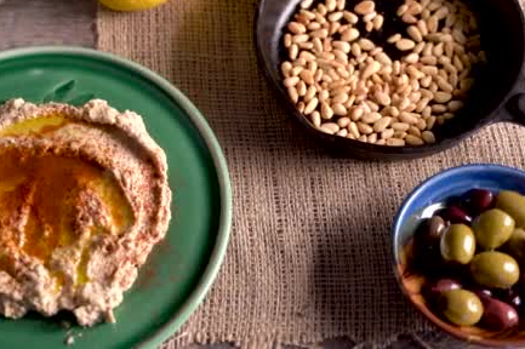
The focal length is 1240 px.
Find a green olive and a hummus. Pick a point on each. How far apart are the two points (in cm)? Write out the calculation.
Green olive: at (495, 269), depth: about 65.0 cm
Hummus: at (34, 213), depth: about 66.5 cm
Offset in the image plane: about 24.5 cm
Depth offset = 66.5 - 65.0 = 1.5 cm
Straight-line distance = sqrt(offset in the image plane^2 + depth offset^2) = sqrt(24.5^2 + 1.5^2) = 24.5 cm
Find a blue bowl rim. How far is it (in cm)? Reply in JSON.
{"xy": [504, 169], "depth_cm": 69.2}
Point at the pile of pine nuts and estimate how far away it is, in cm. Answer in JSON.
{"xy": [370, 69], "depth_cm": 75.2}
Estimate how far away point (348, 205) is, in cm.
71.9
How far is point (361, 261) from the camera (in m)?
0.701
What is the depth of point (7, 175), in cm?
67.6
